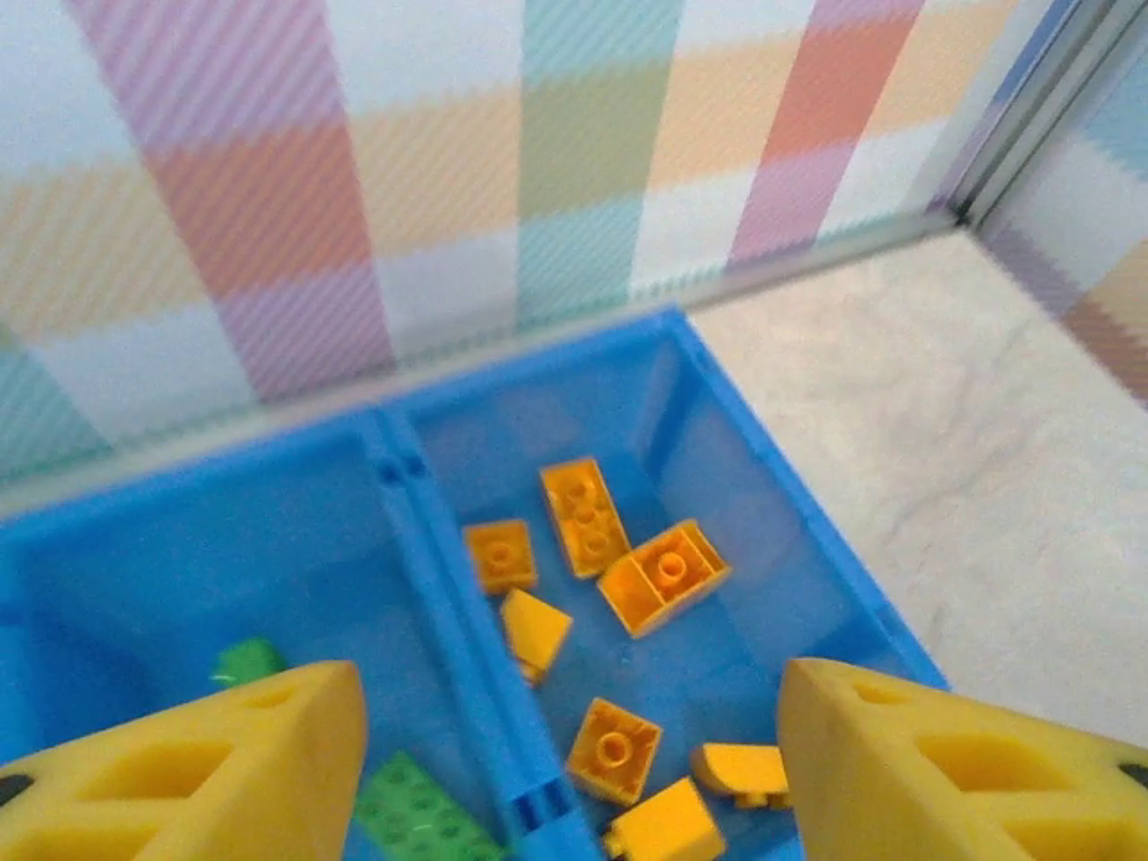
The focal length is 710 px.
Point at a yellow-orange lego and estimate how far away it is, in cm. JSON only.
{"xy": [616, 745], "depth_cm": 30.4}
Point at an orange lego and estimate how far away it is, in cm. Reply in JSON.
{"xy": [675, 569], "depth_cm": 35.1}
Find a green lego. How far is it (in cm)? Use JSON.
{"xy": [253, 659], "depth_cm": 31.3}
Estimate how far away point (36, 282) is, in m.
0.321
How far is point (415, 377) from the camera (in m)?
0.467
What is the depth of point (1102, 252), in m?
0.550
